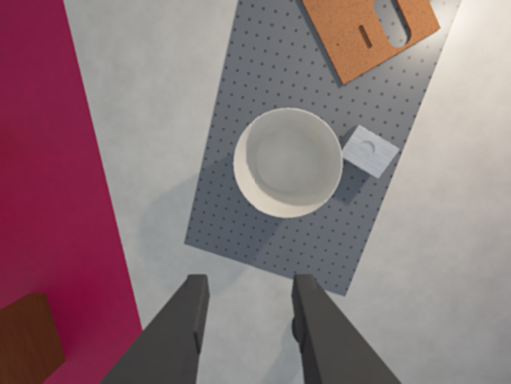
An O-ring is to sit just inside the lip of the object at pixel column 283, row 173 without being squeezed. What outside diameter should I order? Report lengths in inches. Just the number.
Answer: 6.7
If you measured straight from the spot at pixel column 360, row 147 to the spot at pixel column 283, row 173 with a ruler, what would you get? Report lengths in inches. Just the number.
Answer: 6.0
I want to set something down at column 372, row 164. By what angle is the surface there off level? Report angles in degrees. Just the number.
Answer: 0
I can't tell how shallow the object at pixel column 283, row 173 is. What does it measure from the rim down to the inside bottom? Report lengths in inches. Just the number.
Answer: 4.4
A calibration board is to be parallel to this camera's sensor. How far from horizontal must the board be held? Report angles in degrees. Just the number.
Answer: 13
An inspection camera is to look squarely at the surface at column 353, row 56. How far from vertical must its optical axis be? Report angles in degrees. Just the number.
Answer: 0
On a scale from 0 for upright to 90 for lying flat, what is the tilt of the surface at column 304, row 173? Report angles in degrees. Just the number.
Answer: 90
